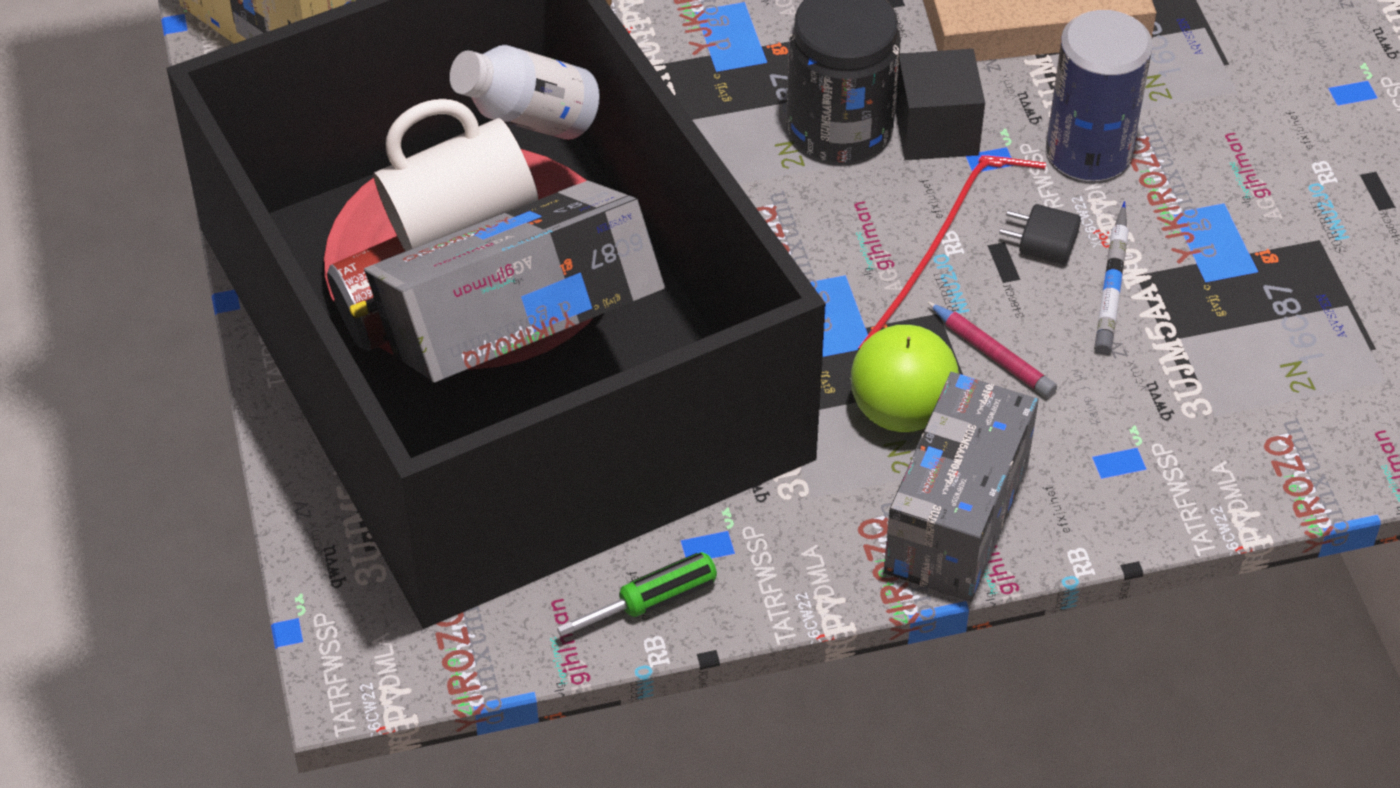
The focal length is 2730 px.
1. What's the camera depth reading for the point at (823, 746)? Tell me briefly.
The depth is 2.65 metres.
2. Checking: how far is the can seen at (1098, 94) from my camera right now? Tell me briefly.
Its depth is about 1.99 metres.
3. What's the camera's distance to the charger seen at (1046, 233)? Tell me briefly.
Somewhere near 2.00 metres.
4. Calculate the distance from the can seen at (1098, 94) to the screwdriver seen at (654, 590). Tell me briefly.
It comes to 0.50 metres.
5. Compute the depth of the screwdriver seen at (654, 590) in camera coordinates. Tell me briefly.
Approximately 1.81 metres.
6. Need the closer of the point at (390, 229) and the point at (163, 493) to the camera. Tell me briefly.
Should be the point at (390, 229).
